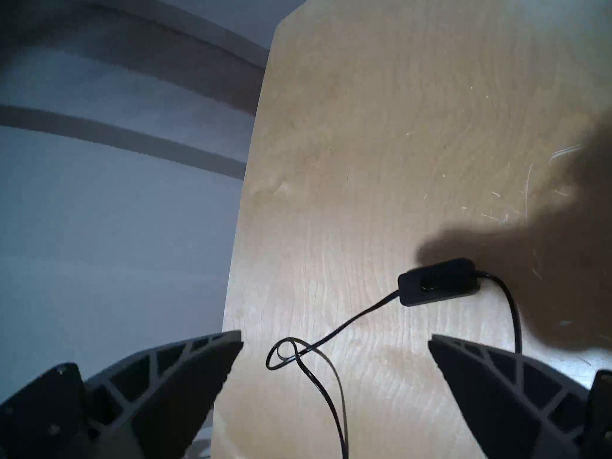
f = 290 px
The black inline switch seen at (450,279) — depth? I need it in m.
0.197m.
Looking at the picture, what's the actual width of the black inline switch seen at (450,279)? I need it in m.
0.026m.
